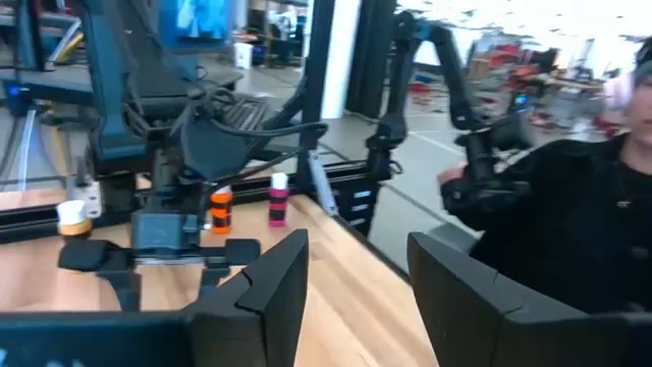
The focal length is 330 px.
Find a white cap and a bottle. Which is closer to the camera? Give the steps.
White cap: pixel (71, 209), depth ≈ 42.1 cm
Bottle: pixel (279, 193), depth ≈ 60.0 cm
Compare the depths: 42.1 < 60.0
Answer: white cap
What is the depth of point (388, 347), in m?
0.41
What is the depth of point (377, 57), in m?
4.05
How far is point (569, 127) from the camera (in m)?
4.06
